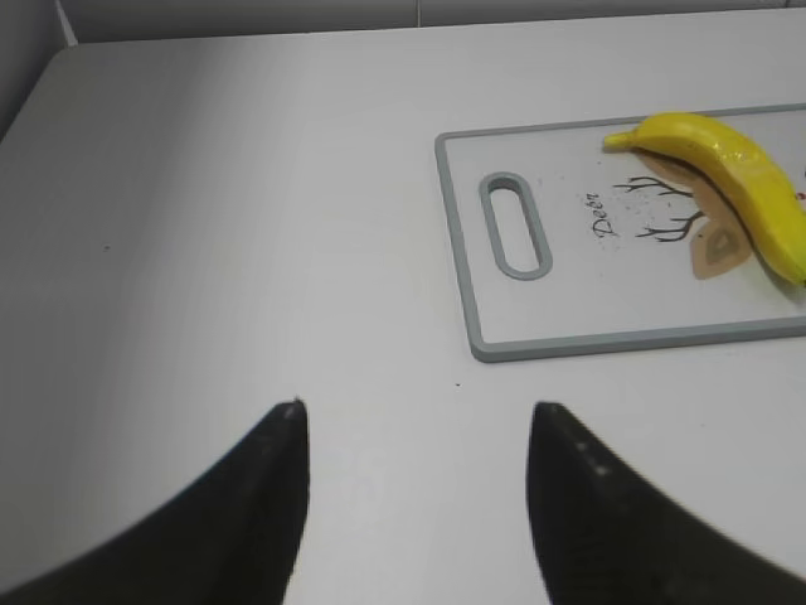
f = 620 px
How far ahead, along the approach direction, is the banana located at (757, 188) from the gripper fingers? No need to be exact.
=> roughly 0.33 meters
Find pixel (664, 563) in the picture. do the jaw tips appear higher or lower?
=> higher
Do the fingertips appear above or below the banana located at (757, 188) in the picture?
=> below
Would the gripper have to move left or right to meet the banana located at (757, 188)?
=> right
